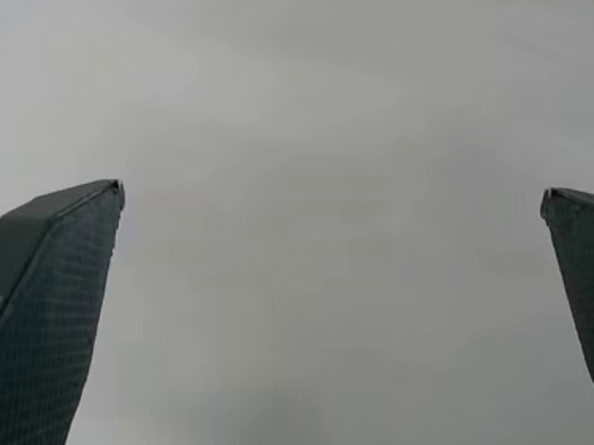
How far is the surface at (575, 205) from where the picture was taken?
9.5 centimetres
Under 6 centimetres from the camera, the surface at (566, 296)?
no
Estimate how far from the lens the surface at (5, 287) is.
6.5 centimetres
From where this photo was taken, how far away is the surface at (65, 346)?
7.6 centimetres
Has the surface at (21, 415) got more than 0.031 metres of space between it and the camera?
yes
